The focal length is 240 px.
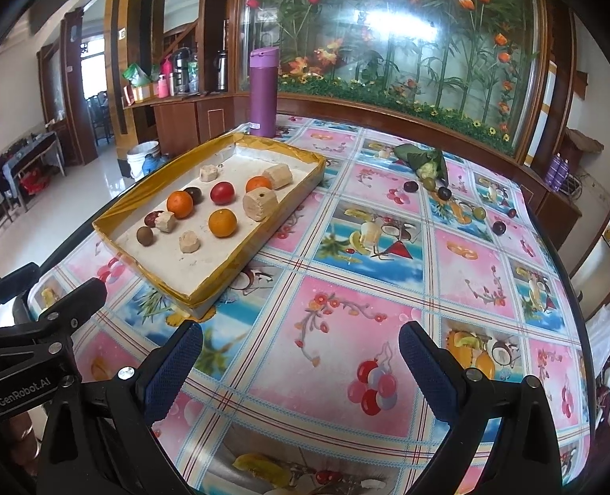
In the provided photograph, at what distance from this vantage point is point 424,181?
1.343 ft

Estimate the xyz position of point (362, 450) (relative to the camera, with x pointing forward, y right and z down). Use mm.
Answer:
(120, 40, 139)

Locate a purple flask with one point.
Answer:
(263, 93)

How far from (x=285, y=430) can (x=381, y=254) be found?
20.7 centimetres

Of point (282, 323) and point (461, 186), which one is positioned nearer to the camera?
point (282, 323)

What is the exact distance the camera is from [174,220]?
0.266m

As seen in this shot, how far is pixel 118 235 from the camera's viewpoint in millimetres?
249

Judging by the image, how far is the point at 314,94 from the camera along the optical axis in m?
1.187

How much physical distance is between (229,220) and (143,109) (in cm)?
212.7

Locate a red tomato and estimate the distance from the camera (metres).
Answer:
(222,193), 0.299 metres

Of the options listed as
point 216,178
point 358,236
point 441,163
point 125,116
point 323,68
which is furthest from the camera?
point 125,116

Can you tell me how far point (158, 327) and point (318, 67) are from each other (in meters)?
1.424

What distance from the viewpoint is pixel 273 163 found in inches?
15.69

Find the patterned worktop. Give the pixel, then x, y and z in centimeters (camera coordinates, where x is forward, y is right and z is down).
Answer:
(379,273), at (24.8, 7.9, 2.8)

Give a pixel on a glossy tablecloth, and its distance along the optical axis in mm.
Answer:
(340, 305), 215 mm

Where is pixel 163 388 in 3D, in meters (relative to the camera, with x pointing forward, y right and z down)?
(0.062, -0.048, 0.048)

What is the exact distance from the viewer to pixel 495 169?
104.2cm

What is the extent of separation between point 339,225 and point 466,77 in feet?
4.526

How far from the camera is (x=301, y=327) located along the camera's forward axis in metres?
0.196

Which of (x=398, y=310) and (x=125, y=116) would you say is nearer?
(x=398, y=310)

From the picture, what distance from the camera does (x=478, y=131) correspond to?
1007 mm
